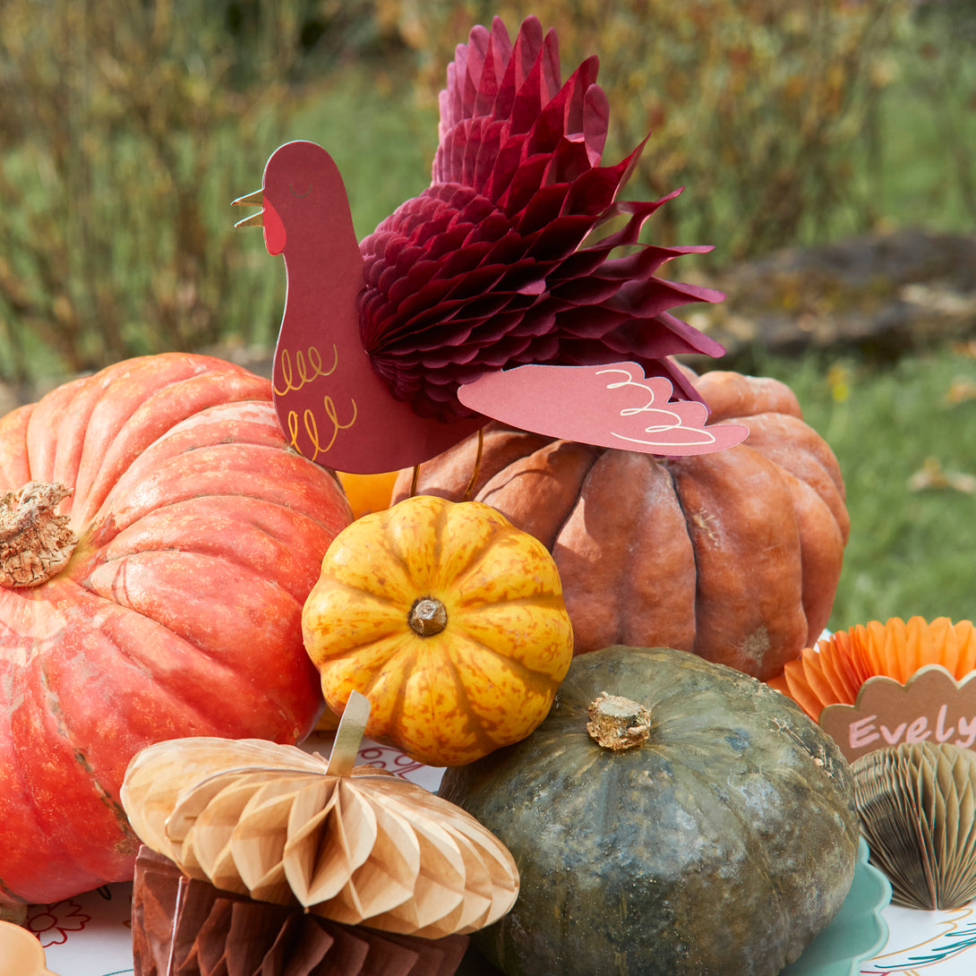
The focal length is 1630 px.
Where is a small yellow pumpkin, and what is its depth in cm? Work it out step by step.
Pixel: (440, 629)
Edge pixels: (340, 533), (540, 723)
Apparent size = √((540 − 340)² + (723 − 533)²) = 276 px
Real size ≈ 10.1 cm
Depth = focal length × real size ÷ apparent size = 1630 × 10.1 ÷ 276 = 59.6 cm
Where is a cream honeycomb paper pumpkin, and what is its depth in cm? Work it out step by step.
Pixel: (321, 832)
Edge pixels: (127, 776), (517, 890)
Apparent size = √((517 − 127)² + (890 − 776)²) = 406 px
Real size ≈ 13.1 cm
Depth = focal length × real size ÷ apparent size = 1630 × 13.1 ÷ 406 = 52.6 cm
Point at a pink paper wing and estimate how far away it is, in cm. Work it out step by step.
Pixel: (600, 409)
Edge pixels: (462, 386), (747, 434)
Apparent size = √((747 − 462)² + (434 − 386)²) = 289 px
Real size ≈ 11.3 cm
Depth = focal length × real size ÷ apparent size = 1630 × 11.3 ÷ 289 = 63.7 cm
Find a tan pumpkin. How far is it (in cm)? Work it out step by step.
Pixel: (679, 527)
Edge pixels: (398, 480), (843, 554)
Apparent size = √((843 − 398)² + (554 − 480)²) = 451 px
Real size ≈ 19.2 cm
Depth = focal length × real size ÷ apparent size = 1630 × 19.2 ÷ 451 = 69.4 cm
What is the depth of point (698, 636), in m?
0.70
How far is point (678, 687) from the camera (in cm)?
62.1
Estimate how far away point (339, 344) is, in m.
0.66
